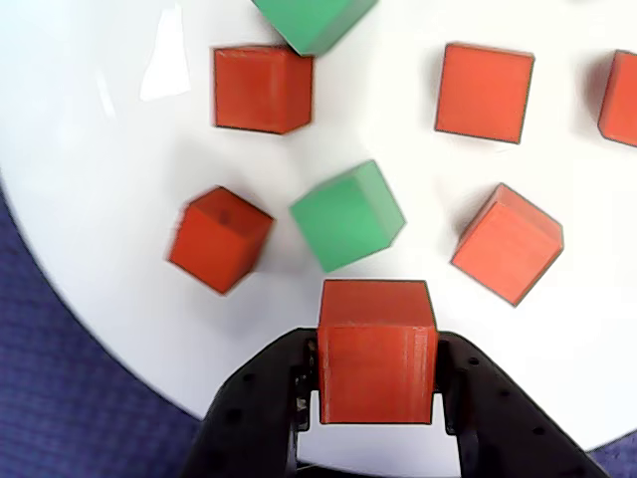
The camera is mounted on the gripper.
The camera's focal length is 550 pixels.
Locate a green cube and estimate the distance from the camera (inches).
347,214, 5.8 inches
